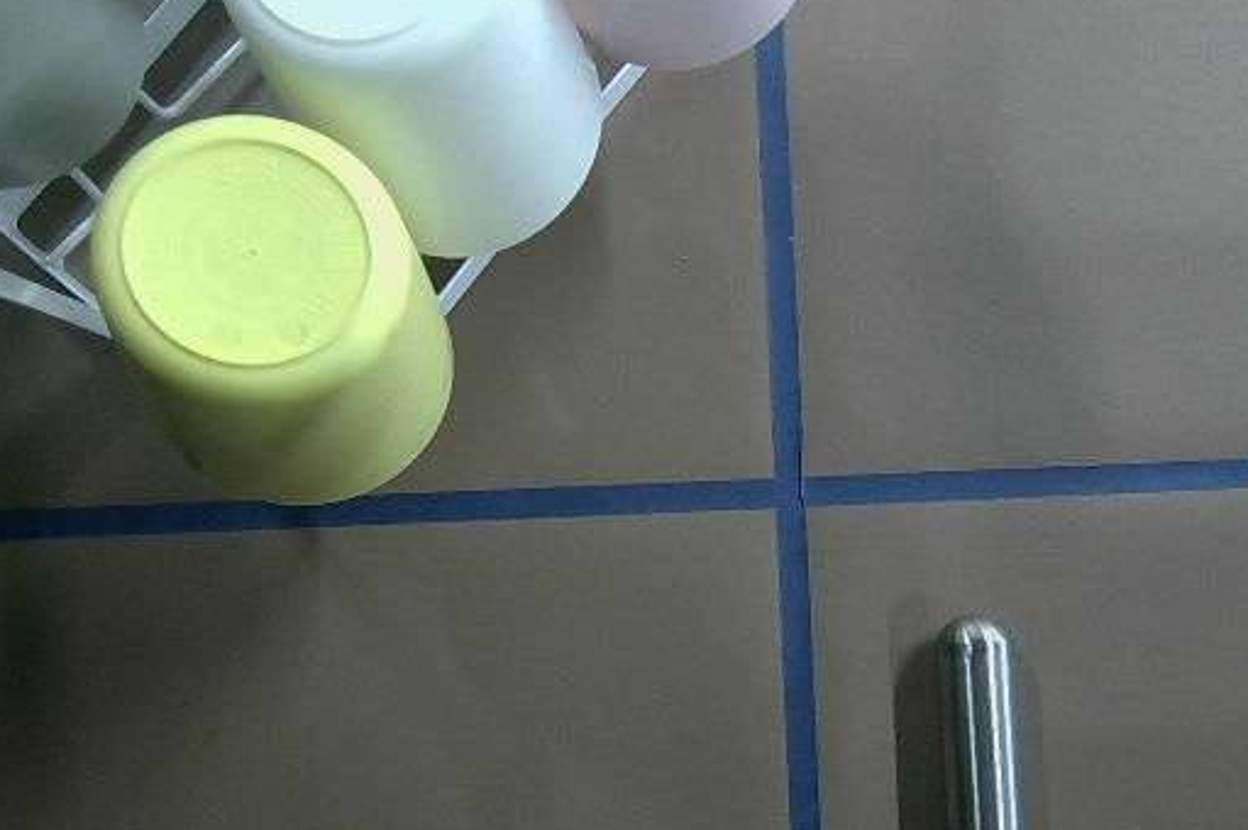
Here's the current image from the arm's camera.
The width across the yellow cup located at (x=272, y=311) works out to 5.8cm.
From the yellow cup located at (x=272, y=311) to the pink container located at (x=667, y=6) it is 12.5cm.
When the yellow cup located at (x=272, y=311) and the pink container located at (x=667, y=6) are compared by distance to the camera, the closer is the yellow cup.
